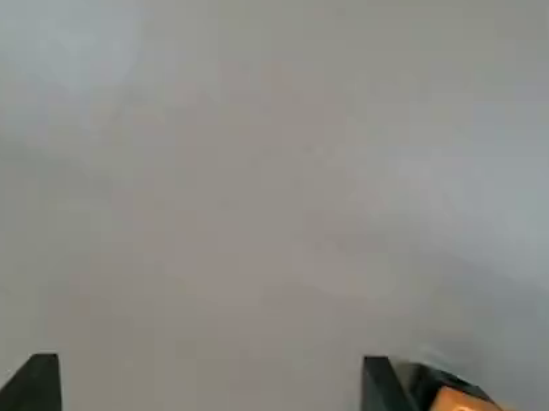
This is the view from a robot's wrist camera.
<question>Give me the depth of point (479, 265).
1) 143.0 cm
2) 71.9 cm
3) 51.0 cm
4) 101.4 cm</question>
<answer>3</answer>
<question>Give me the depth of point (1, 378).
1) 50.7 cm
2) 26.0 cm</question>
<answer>1</answer>
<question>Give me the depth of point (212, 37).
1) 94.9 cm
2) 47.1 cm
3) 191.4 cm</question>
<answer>2</answer>
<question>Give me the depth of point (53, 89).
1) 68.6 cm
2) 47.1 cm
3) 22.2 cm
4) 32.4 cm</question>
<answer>2</answer>
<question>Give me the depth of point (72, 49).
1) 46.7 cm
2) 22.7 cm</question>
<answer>1</answer>
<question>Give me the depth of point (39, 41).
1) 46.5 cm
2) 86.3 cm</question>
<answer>1</answer>
